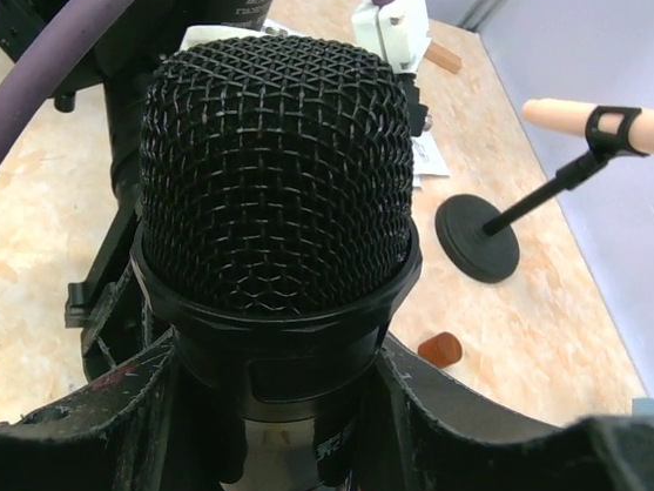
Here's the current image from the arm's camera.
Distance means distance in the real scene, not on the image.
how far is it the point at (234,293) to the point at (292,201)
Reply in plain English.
A string stretched from the point at (234,293) to the point at (292,201) would measure 2 centimetres.
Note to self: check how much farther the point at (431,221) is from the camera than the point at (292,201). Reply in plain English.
From the camera, the point at (431,221) is more distant than the point at (292,201) by 51 centimetres.
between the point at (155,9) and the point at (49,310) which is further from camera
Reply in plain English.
Depth comparison of the point at (155,9) and the point at (49,310): the farther is the point at (49,310).
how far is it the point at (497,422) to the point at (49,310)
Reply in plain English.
A straight line from the point at (497,422) to the point at (49,310) would be 35 centimetres long.
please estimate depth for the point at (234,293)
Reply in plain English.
The point at (234,293) has a depth from the camera of 8 centimetres.
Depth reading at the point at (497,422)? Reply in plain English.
The photo places the point at (497,422) at a depth of 7 centimetres.
